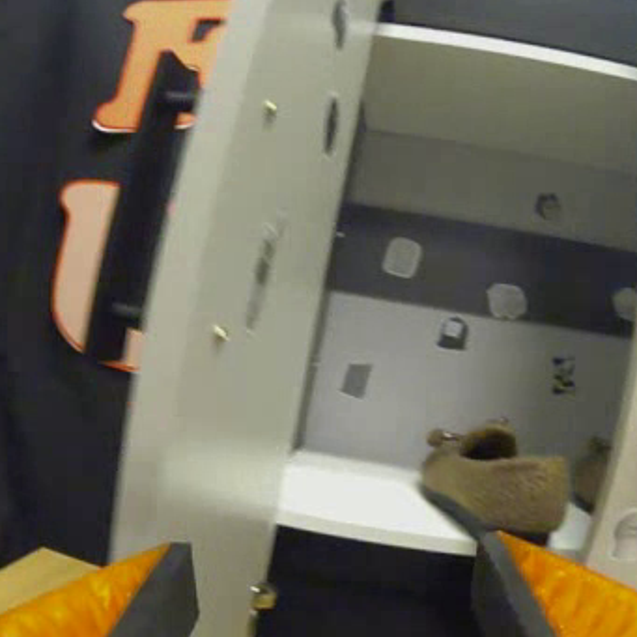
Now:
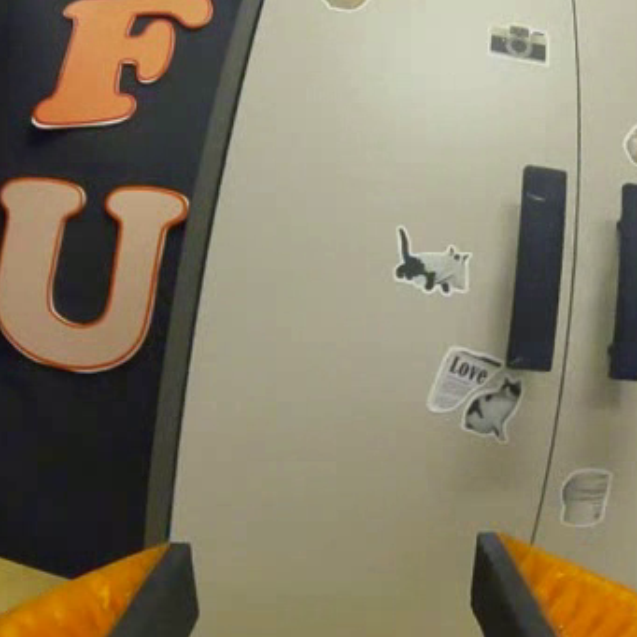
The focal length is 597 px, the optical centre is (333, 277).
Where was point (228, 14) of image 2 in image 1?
hidden
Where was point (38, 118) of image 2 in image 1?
[100, 121]
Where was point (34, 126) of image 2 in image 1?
[96, 129]
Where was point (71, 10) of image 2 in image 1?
[132, 12]
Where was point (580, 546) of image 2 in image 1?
[618, 567]
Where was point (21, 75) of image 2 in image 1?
[81, 77]
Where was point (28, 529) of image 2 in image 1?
[76, 522]
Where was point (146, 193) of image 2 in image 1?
hidden
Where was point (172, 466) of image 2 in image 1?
hidden
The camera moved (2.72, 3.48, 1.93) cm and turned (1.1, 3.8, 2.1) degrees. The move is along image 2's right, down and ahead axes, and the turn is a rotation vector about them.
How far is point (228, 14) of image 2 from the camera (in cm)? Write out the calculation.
Same point in image 1: hidden, so can't triangulate
Estimated depth ≈ 92.0 cm
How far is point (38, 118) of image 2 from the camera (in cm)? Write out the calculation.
Same point in image 1: (100, 121)
Lens distortion: too large to triangulate
Estimated depth ≈ 89.7 cm
